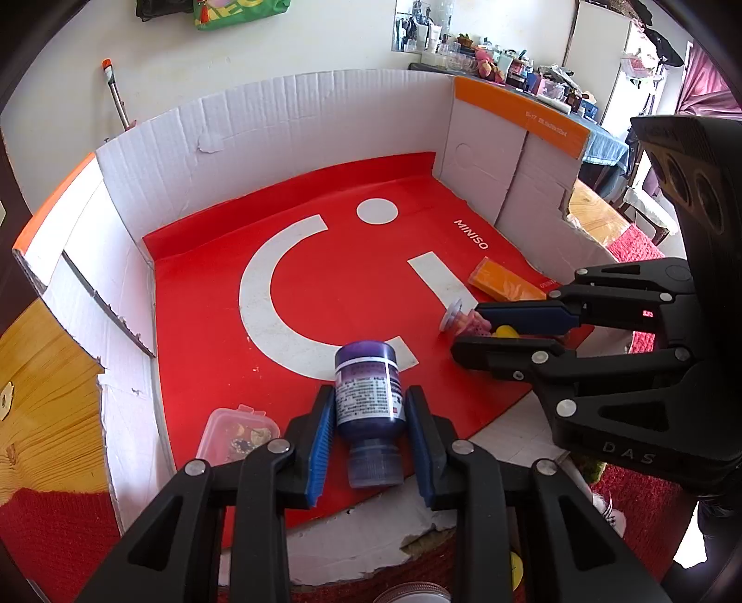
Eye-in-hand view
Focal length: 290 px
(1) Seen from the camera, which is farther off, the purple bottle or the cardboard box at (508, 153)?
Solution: The cardboard box, by depth.
